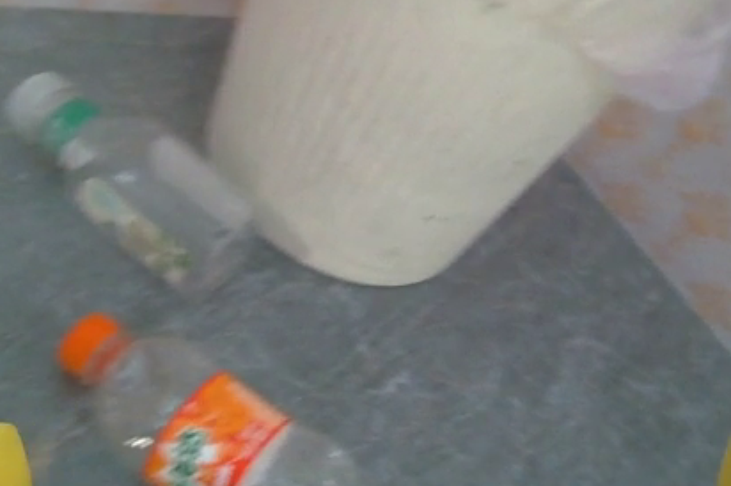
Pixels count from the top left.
The gap between the jaw tips and the orange-capped bottle at pixel <263, 481> is about 0.23 meters.
